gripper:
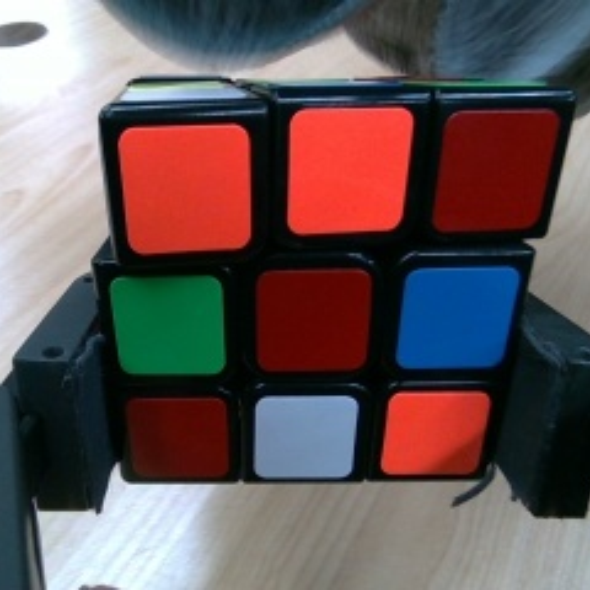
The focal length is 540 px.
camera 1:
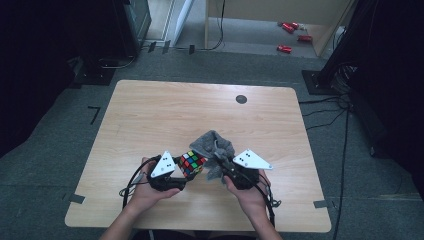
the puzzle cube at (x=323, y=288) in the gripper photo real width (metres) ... 0.061
